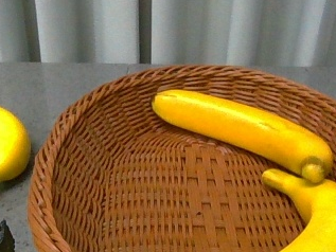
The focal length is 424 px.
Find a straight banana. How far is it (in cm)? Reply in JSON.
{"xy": [242, 128], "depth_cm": 38.2}
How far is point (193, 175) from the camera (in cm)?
37.0
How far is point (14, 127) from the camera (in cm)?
40.3
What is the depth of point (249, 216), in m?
0.323
